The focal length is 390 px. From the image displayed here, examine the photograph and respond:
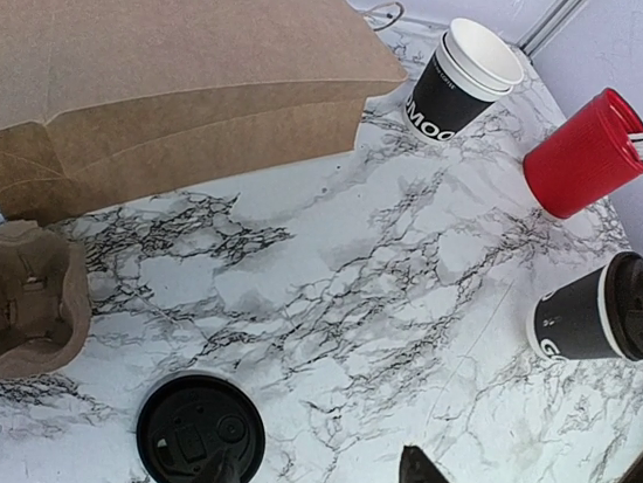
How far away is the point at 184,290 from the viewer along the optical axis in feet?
0.915

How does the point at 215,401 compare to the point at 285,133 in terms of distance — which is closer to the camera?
the point at 215,401

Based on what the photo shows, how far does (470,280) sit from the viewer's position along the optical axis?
1.203ft

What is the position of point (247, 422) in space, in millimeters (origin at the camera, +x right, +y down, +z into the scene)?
(-49, 119, 239)

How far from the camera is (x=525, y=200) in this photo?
1.466 feet

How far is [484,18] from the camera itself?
598 mm

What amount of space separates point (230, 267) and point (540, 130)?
0.510m

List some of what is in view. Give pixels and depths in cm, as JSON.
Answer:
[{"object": "red cylinder", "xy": [582, 153], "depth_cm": 38.3}, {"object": "pulp cup carrier", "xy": [9, 305], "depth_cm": 22.3}]

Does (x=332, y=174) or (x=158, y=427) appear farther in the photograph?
(x=332, y=174)

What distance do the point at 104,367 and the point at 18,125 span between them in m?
0.169

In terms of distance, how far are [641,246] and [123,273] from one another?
73.5 cm

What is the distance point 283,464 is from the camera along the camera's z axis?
0.818 ft

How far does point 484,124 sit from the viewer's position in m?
0.481

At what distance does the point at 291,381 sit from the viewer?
277 millimetres

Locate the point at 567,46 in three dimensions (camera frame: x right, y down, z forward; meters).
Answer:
(0.483, -0.389, 0.612)

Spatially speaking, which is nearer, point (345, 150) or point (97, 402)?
point (97, 402)

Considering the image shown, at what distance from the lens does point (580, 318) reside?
0.273 meters

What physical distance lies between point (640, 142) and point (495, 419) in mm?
328
